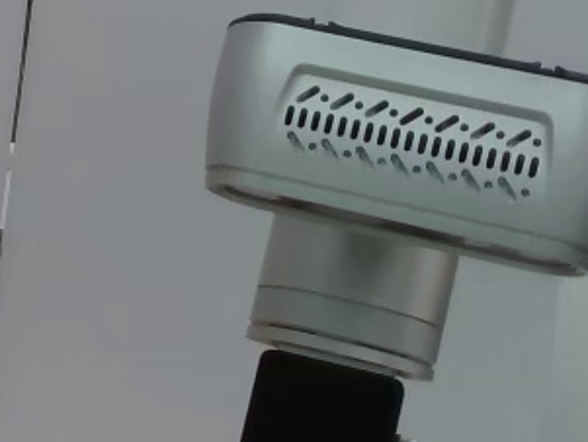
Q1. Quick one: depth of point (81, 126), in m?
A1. 0.860 meters.

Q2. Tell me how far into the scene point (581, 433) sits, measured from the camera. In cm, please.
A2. It's roughly 250.1 centimeters from the lens.

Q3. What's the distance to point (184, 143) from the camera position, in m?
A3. That's 0.843 meters.

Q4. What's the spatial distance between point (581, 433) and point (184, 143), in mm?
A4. Around 1857 millimeters.

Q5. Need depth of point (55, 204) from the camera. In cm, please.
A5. Point (55, 204) sits about 86.0 centimeters away.

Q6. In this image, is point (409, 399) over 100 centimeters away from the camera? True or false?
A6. false

